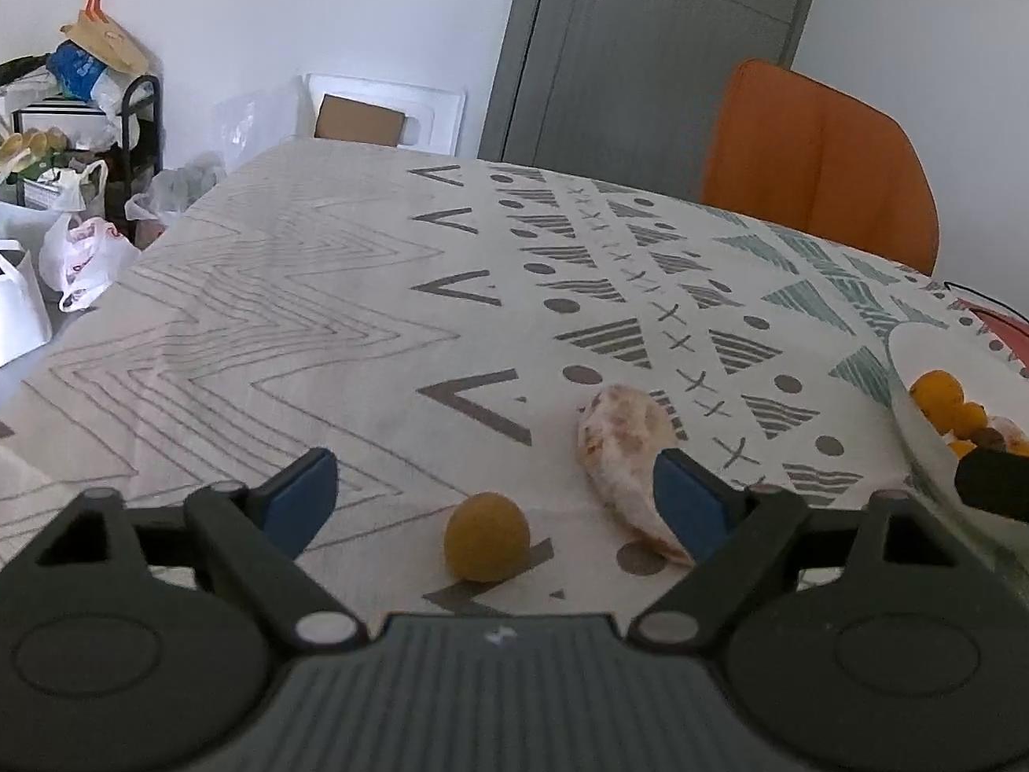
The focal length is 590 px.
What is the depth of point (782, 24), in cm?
150.2
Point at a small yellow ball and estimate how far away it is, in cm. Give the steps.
Pixel: (487, 536)
Edges: (443, 539), (531, 539)
Span in the image = 531 − 443 = 88 px
True span ≈ 2.6 cm
Distance from the camera = focal length × true span / span in the image = 590 × 2.6 / 88 = 17.4 cm
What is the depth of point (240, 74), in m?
1.481
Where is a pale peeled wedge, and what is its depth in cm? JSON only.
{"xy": [627, 461], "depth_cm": 19.8}
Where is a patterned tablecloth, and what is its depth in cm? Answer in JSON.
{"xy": [317, 328], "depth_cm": 24.6}
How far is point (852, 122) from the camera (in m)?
0.773
